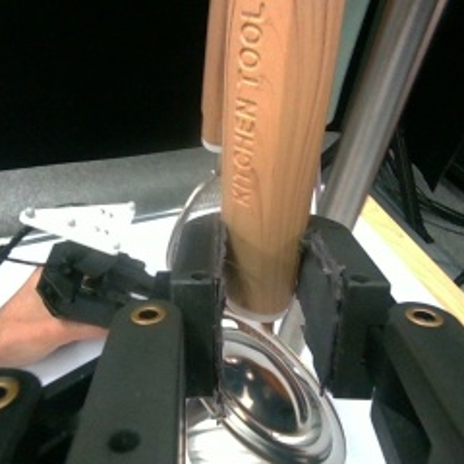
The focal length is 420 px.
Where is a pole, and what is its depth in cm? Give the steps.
Position in the image: (381, 95)
Edges: (352, 96), (399, 114)
Size in pixels = sqrt((399 - 352)^2 + (114 - 96)^2) = 50 px
True size: about 1.7 cm
Depth = focal length * true size / size in pixels = 420 * 1.7 / 50 = 14.3 cm
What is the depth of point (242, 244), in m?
0.10
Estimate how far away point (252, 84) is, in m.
0.08
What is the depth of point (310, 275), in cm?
9.3
